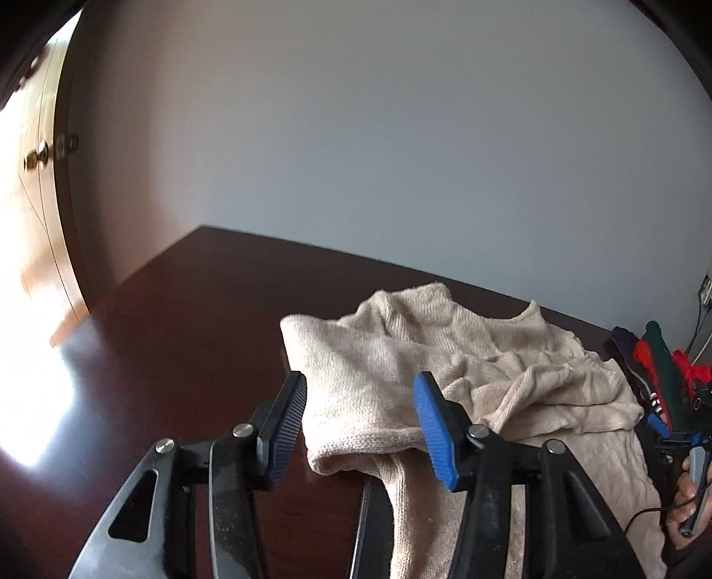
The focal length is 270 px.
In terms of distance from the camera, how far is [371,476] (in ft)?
0.55

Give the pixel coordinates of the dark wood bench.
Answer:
(178, 334)

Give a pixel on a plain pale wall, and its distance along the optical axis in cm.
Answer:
[400,133], 34.9 cm

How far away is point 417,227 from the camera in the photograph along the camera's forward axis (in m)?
0.42

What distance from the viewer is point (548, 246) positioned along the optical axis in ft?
1.27

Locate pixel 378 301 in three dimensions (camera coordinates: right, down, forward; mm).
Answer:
(22, -2, 290)

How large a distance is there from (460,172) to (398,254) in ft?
0.55

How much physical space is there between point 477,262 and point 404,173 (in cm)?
19.0

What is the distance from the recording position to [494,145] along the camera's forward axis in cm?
33.0

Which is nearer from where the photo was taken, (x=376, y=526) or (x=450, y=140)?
(x=376, y=526)

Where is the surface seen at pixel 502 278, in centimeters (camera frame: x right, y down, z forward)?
(25.2, -4.3, 43.0)

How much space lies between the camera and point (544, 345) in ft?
1.02

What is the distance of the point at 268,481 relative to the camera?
0.06 m

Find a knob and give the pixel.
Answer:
[37, 156]

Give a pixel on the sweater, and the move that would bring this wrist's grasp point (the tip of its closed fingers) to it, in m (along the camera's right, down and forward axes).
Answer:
(467, 379), offset (0.098, 0.033, 0.093)

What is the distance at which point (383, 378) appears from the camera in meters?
0.21

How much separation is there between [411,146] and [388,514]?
435mm

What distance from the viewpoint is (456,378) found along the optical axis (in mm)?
226

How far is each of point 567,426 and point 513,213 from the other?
0.33m

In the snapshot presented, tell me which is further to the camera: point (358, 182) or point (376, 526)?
point (358, 182)
